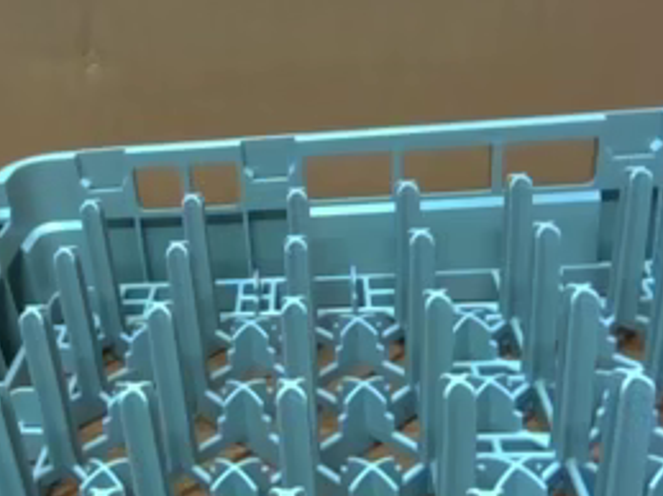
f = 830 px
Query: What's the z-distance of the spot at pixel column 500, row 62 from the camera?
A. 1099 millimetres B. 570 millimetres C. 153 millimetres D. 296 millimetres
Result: B.
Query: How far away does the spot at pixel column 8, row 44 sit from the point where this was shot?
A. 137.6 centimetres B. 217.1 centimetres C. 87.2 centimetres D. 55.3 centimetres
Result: D.
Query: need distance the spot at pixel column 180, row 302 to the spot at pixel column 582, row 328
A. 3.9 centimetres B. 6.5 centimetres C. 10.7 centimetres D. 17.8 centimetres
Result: D.
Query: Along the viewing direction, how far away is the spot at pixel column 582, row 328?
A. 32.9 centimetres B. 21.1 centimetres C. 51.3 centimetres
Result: A.
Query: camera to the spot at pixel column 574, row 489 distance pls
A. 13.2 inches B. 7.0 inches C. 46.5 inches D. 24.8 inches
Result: A.
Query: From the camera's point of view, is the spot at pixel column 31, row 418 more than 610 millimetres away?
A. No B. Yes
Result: A.
